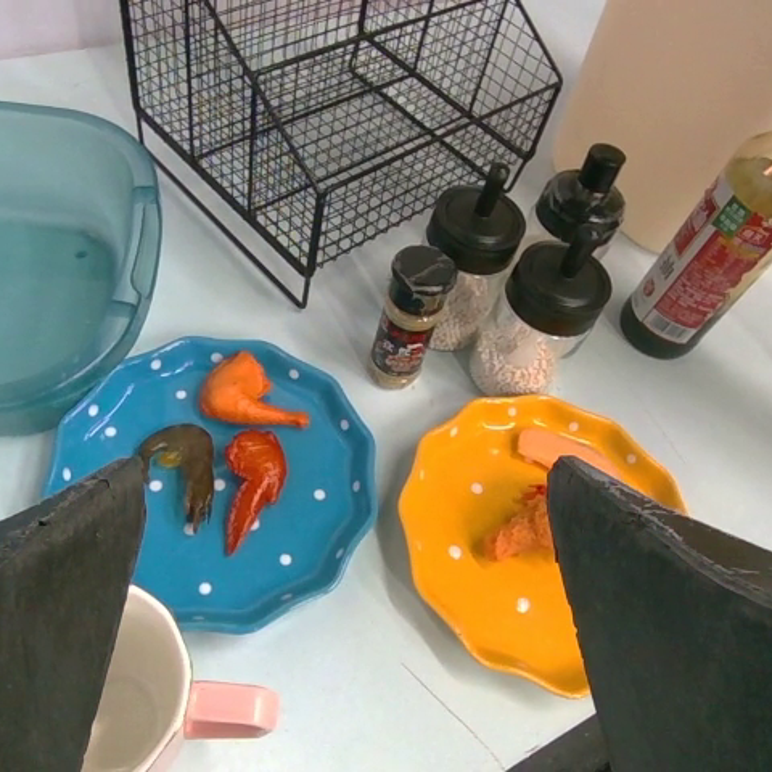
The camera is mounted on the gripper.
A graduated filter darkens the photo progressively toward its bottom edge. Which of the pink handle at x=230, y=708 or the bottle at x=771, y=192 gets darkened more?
The pink handle.
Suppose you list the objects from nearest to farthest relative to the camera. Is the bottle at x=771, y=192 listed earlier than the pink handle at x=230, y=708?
No.
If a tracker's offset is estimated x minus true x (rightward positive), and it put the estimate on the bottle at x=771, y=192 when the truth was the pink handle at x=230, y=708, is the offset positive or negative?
Positive.
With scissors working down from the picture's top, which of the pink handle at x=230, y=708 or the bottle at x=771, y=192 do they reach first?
The bottle.
